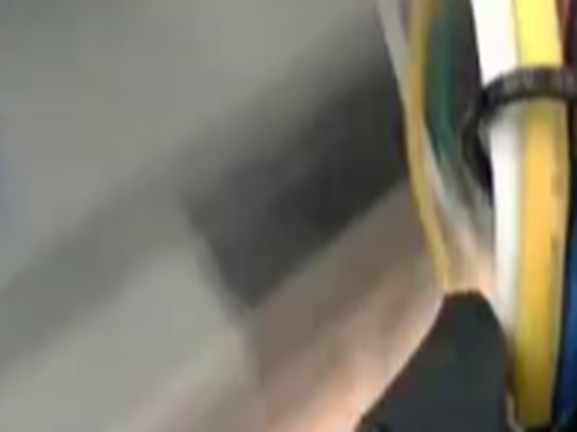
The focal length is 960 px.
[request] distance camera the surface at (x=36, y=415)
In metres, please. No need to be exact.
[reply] 1.6
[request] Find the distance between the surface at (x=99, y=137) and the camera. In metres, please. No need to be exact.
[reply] 2.0
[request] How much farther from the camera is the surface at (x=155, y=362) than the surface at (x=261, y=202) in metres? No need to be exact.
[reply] 0.4
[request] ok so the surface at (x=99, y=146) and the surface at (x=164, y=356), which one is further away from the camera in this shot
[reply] surface at (x=99, y=146)
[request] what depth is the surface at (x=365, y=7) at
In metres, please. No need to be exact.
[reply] 2.0
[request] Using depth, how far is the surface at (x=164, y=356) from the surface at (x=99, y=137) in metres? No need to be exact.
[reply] 0.5
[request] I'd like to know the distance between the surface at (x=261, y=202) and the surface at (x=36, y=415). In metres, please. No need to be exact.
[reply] 0.6
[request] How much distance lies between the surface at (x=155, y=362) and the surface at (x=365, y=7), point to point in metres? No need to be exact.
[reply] 0.9
